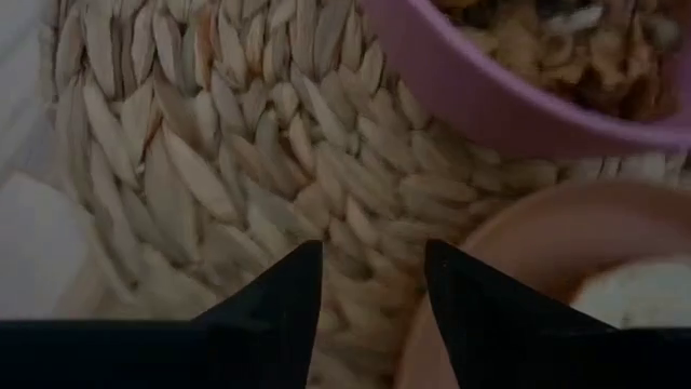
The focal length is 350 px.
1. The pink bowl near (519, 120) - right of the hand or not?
yes
